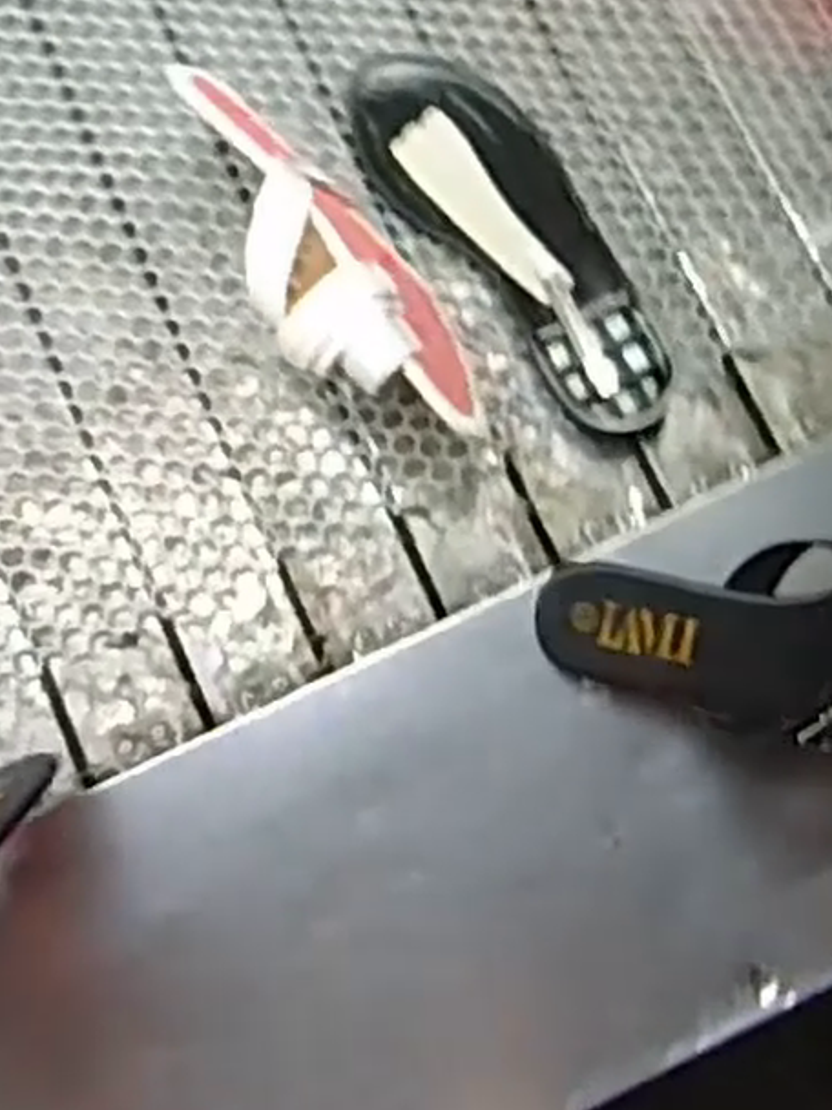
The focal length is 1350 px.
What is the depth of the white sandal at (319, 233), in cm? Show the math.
Edge pixels: (172, 67), (478, 440)
Actual size ≈ 24.9 cm
Size in the image = √((478 − 172)² + (440 − 67)²) = 482 px
Distance = focal length × actual size ÷ size in the image = 1350 × 24.9 ÷ 482 = 69.7 cm
